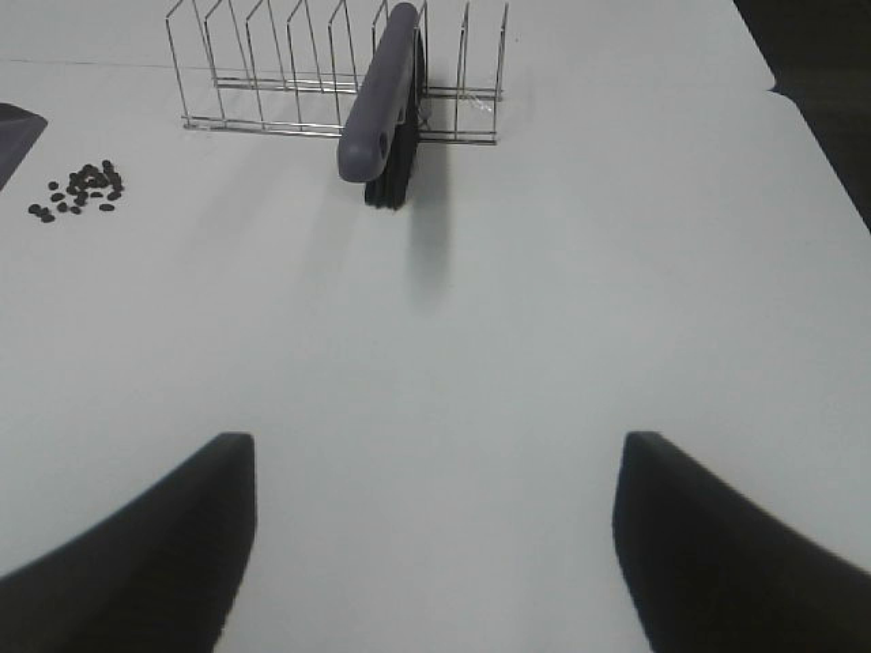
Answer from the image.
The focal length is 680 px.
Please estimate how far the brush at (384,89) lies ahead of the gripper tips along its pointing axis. 38.7 cm
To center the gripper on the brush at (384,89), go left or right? left
